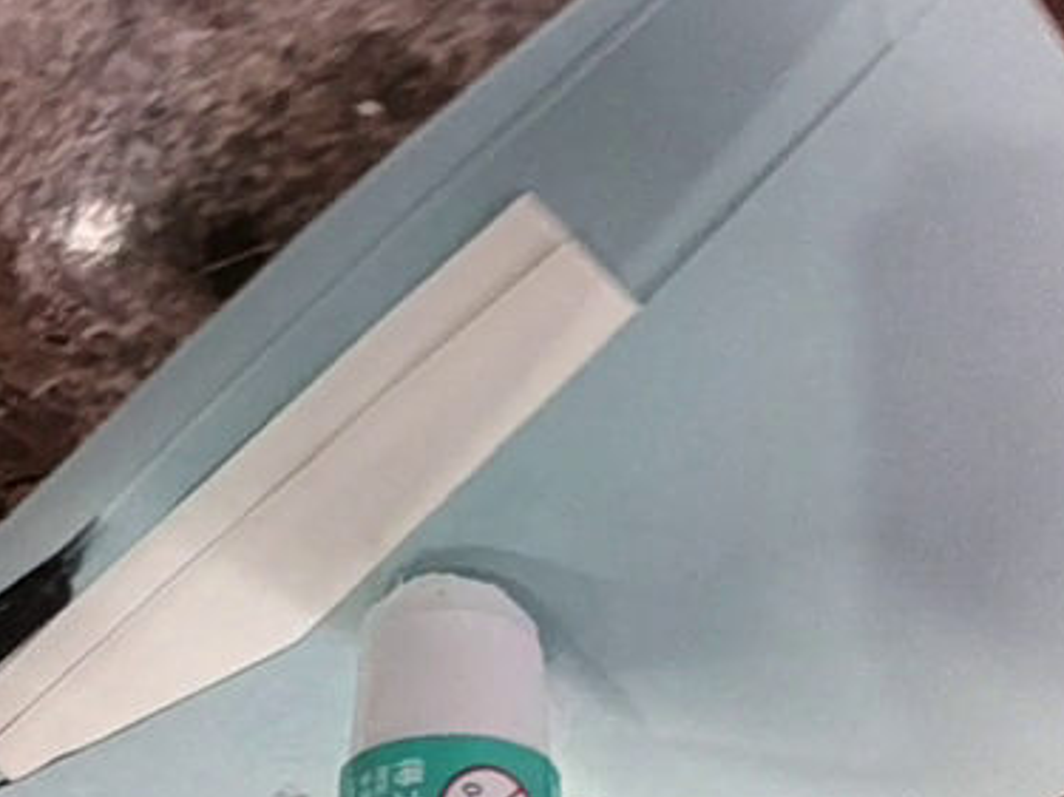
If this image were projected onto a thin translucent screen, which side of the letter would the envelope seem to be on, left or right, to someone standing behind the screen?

Left.

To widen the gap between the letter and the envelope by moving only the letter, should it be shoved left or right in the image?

Left.

